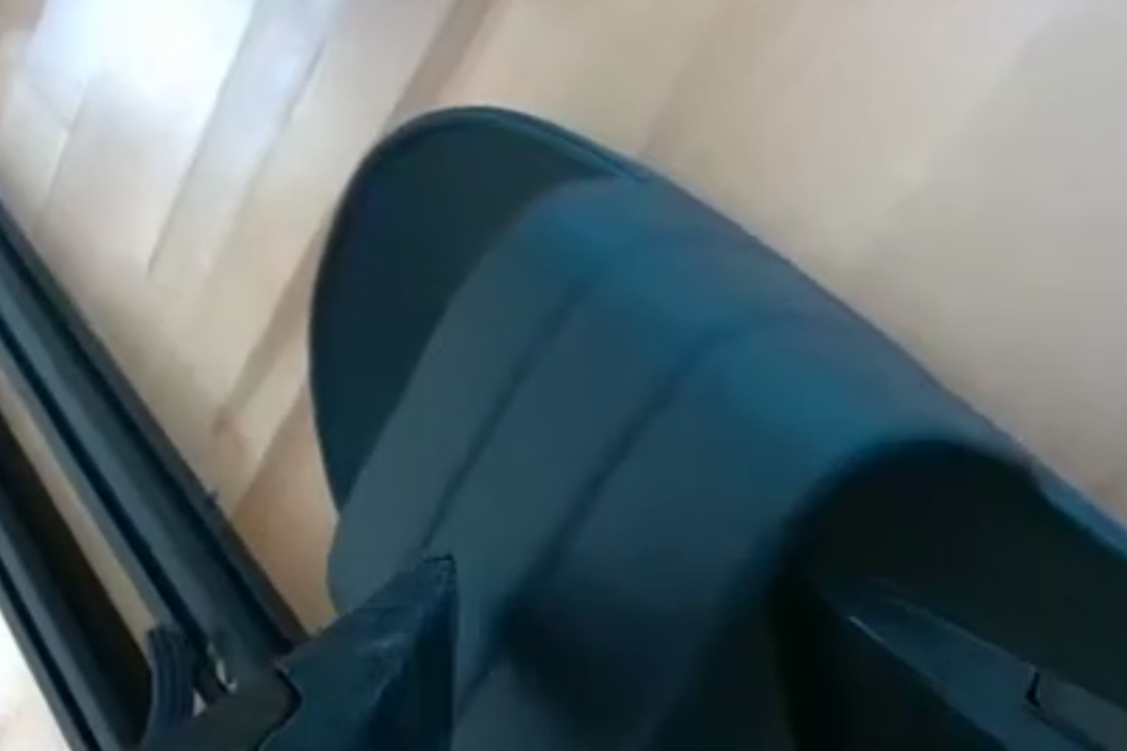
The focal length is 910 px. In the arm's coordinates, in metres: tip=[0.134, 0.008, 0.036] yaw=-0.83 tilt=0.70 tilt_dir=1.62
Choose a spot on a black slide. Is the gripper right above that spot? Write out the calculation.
Black slide: at (727, 539)
Going straight down, the gripper lands at: (594, 594)
Error right in the picture ≈ 0.021 m
Error up in the picture ≈ 0.007 m
Picture right, in the arm's axes = (cos(yaw), sin(yaw)) = (cos(-0.83), sin(-0.83)) = (0.675, -0.738)
Picture up, in the arm's axes = (-sin(yaw), cos(yaw)) = (0.738, 0.675)
Move = error right · picture right + error up · picture up = 0.021 · (0.675, -0.738) + 0.007 · (0.738, 0.675) = (0.019, -0.011) m
Goal = tip + move = (0.134, 0.008) + (0.019, -0.011) = (0.153, -0.003) m
Distance to move = √(0.019² + (-0.011)²) = 0.022 m
Lined up (within 0.02 m)? 0.022 ≥ 0.02, so no
